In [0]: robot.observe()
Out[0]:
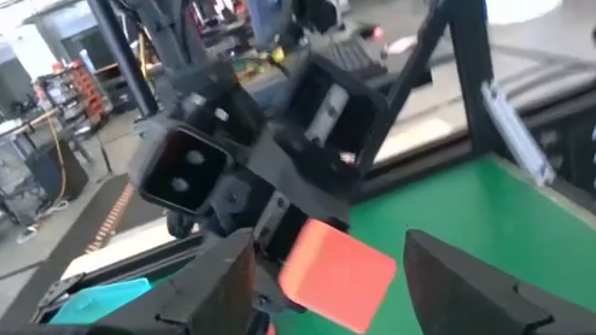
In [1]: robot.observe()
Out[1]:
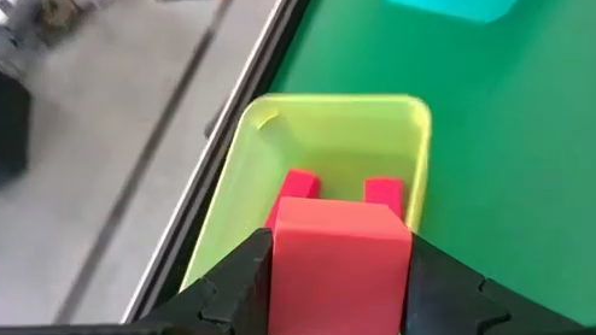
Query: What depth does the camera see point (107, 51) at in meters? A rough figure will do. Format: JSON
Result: {"estimate_m": 2.1}
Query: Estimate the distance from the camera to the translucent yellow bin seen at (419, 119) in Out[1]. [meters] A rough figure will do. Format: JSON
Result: {"estimate_m": 0.2}
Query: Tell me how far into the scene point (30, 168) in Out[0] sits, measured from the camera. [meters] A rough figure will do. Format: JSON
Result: {"estimate_m": 3.6}
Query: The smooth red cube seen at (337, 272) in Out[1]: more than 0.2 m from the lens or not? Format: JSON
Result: {"estimate": false}
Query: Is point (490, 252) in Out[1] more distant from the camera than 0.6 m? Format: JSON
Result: {"estimate": false}
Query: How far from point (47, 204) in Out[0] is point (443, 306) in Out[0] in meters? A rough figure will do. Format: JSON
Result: {"estimate_m": 4.4}
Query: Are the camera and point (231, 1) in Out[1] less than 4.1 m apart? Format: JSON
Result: {"estimate": true}
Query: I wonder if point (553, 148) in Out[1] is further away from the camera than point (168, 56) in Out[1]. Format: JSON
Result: {"estimate": false}
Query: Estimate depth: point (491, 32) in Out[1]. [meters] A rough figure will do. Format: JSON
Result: {"estimate_m": 0.3}
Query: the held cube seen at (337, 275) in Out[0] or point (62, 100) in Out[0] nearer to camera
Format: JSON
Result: {"estimate": "held cube seen at (337, 275) in Out[0]"}
